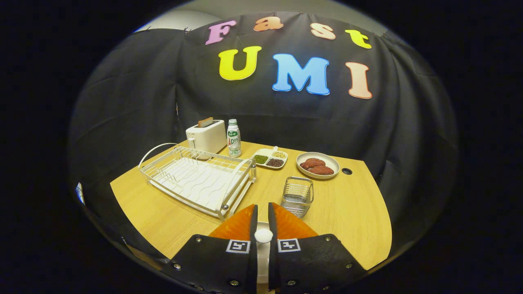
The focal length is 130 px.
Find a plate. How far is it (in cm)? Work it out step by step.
Location: (266, 152)
Opposite edges: (255, 153), (286, 160)
Apparent size = sqrt((286 - 255)**2 + (160 - 153)**2) = 32 px
Actual size ~ 15.2 cm
Depth = focal length * actual size / apparent size = 130 * 15.2 / 32 = 61.8 cm
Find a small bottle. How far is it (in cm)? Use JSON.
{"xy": [233, 130], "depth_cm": 54.6}
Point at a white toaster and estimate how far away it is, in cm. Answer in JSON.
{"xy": [207, 137], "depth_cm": 52.9}
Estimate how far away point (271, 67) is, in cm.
62.5
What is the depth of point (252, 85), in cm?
70.1
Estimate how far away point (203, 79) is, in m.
0.724
